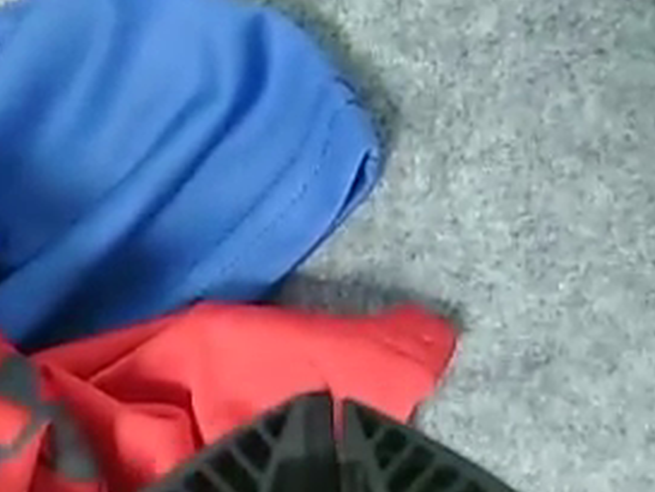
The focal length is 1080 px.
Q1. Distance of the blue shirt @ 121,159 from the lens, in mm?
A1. 264

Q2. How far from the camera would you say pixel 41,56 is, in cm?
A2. 26.2

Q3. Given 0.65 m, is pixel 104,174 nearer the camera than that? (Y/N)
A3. Y

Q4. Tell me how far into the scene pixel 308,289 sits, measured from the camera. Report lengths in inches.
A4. 10.4

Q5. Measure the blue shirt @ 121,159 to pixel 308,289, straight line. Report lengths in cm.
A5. 5.5

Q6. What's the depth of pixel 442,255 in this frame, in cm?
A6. 25.7

